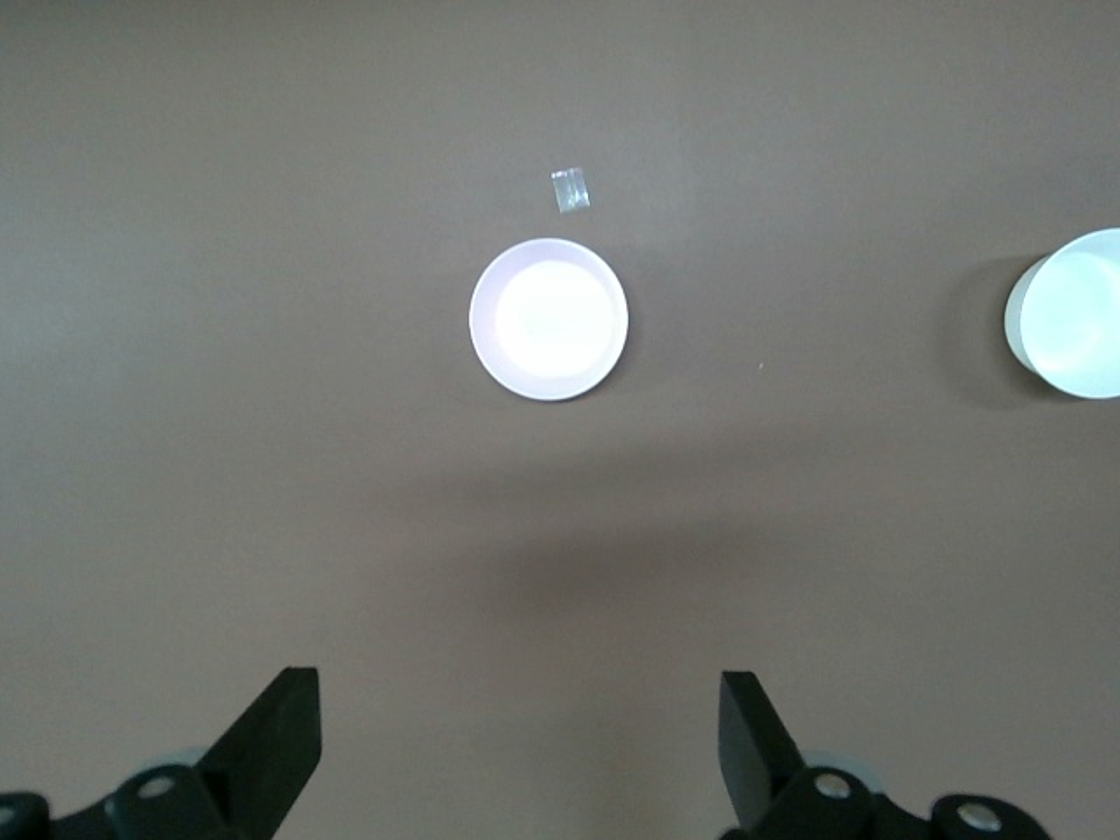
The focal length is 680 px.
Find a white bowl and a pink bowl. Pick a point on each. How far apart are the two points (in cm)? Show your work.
White bowl: at (1068, 315), depth ≈ 52.0 cm
Pink bowl: at (546, 322), depth ≈ 54.3 cm
Offset across the image ≈ 40.4 cm
Depth offset = 54.3 - 52.0 = 2.3 cm
Distance = sqrt(offset across the image^2 + depth offset^2) = sqrt(40.4^2 + 2.3^2) = 40.5 cm
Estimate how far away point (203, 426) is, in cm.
58.1
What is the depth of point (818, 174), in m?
0.515
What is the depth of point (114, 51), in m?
0.534
